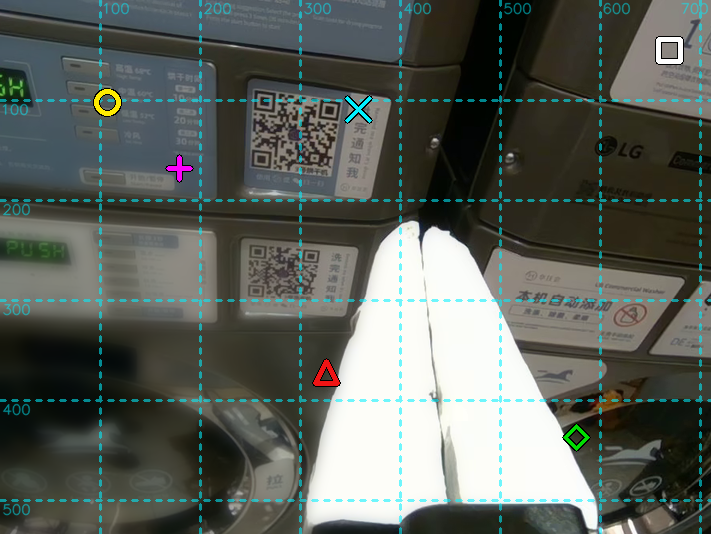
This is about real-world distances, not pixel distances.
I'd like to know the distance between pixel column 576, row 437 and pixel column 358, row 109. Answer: 0.552 m
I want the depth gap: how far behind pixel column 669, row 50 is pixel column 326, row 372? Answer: 0.215 m
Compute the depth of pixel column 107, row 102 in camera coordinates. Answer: 0.350 m
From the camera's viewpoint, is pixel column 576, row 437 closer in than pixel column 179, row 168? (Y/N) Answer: N
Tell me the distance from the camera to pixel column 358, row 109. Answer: 0.375 m
